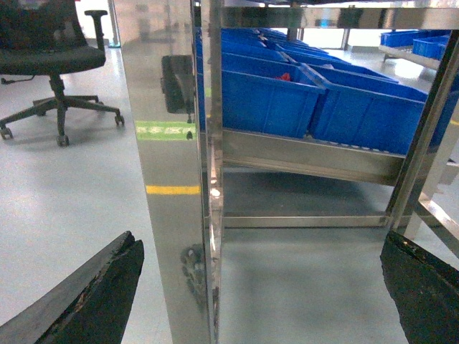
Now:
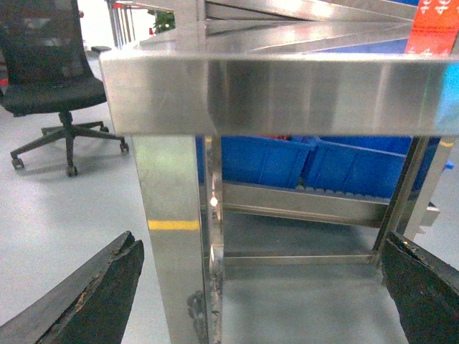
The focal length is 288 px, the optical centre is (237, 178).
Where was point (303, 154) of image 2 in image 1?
[311, 98]
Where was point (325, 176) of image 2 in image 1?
[336, 127]
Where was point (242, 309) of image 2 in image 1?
[243, 270]
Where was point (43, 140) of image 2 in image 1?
[33, 109]
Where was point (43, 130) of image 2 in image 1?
[34, 102]
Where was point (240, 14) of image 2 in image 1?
out of view
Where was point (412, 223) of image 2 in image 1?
[434, 172]
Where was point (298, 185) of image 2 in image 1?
[306, 135]
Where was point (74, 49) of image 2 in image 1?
[67, 15]
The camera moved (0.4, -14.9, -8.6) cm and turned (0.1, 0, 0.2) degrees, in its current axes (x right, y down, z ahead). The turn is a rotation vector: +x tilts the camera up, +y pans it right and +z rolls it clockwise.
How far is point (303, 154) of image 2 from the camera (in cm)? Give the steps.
Match in image 1: (311, 98)
Lens distortion: small
Corrected for the turn = (311, 98) rotated by (-0.1, 0, -0.2) degrees = (311, 98)
Shift in y = 98 - 154 = -56 px
Pixels from centre = 98 - 178 = -80 px
Depth = (focal length * move down - pixels from centre * move ahead) / shift = (288 * (-14.9) - (-80) * (-8.6)) / (-56) = (-4291.2 - 688) / (-56) = -4979.2 / (-56) = 88.9 cm
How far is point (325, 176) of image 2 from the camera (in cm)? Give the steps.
Match in image 1: (336, 127)
Lens distortion: small
Corrected for the turn = (336, 127) rotated by (-0.1, 0, -0.2) degrees = (336, 127)
Shift in y = 127 - 176 = -49 px
Pixels from centre = 127 - 178 = -51 px
Depth = (focal length * move down - pixels from centre * move ahead) / shift = (288 * (-14.9) - (-51) * (-8.6)) / (-49) = (-4291.2 - 438.6) / (-49) = -4729.8 / (-49) = 96.5 cm
